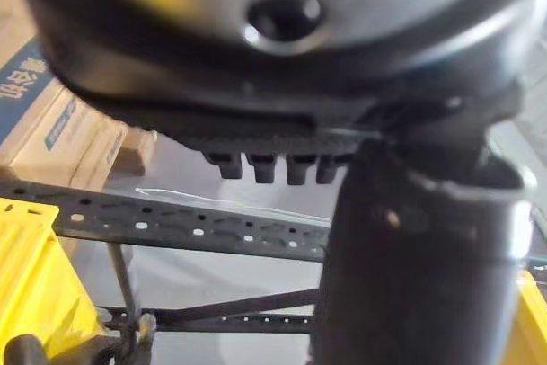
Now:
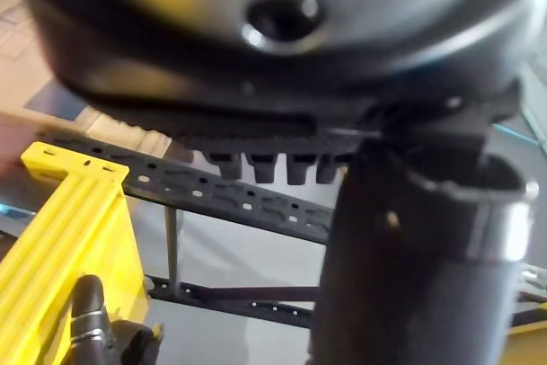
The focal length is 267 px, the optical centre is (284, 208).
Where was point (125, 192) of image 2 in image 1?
[57, 234]
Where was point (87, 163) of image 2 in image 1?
[9, 208]
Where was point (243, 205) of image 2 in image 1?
[194, 231]
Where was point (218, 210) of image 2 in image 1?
[167, 240]
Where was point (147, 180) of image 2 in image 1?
[82, 218]
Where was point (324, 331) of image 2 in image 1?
on the gripper
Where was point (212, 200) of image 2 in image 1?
[159, 230]
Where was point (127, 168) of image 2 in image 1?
[56, 208]
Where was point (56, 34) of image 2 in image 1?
on the gripper
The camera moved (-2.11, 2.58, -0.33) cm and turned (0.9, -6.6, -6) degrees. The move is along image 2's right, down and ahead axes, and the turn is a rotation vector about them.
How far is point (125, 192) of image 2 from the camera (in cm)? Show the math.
Same point in image 1: (57, 234)
Lens distortion: small
With the camera's turn undone = (57, 234) rotated by (-0.9, 6.6, 6) degrees = (104, 215)
Parallax in y = 215 - 192 = 23 px
Pixels from centre = 215 - 208 = 7 px
Depth = (focal length * move down - pixels from centre * move ahead) / parallax = (267 * 2.58 - 7 * (-0.33)) / 23 = (688.86 - (-2.31)) / 23 = 691.17 / 23 = 30.1 cm
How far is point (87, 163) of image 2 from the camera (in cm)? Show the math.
Same point in image 1: (9, 208)
Lens distortion: small
With the camera's turn undone = (9, 208) rotated by (-0.9, 6.6, 6) degrees = (67, 188)
Parallax in y = 188 - 163 = 25 px
Pixels from centre = 188 - 208 = -20 px
Depth = (focal length * move down - pixels from centre * move ahead) / parallax = (267 * 2.58 - (-20) * (-0.33)) / 25 = (688.86 - 6.6) / 25 = 682.26 / 25 = 27.3 cm
